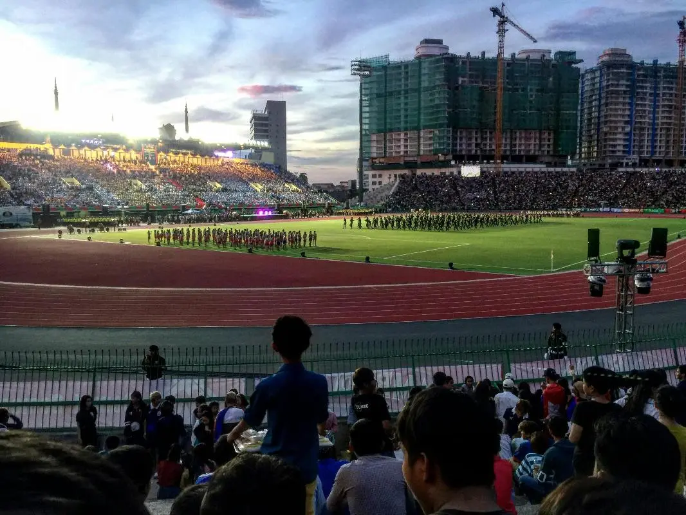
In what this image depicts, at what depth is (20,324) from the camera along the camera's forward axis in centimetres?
1995

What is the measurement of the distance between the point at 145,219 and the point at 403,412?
77.1 metres

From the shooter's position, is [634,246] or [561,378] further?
[634,246]

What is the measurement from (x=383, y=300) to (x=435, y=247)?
63.7 feet

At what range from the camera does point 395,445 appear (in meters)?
7.45

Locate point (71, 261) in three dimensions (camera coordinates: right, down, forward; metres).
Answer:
(-16.66, 0.22, 35.94)

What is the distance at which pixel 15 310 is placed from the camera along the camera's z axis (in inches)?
868

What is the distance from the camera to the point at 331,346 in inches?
661

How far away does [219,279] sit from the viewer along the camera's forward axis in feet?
94.5

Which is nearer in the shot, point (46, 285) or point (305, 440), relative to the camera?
point (305, 440)

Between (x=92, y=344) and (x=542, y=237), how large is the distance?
3960cm

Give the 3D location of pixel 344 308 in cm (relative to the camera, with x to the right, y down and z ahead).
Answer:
(6, 190, 2202)

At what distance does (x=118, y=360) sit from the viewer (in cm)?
1547

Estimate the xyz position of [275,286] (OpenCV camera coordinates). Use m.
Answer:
(-3.03, 1.32, 26.47)

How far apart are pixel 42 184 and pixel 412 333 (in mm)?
73830

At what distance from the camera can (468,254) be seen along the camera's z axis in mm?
37406

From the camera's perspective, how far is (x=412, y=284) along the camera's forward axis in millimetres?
26656

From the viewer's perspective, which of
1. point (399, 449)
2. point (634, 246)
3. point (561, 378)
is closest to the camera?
point (399, 449)

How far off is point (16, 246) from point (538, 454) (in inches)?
1842

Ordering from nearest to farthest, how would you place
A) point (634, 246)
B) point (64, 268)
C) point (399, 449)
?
point (399, 449), point (634, 246), point (64, 268)

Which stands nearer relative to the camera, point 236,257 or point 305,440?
point 305,440

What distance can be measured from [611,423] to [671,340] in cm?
1562

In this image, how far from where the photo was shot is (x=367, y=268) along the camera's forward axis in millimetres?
31672
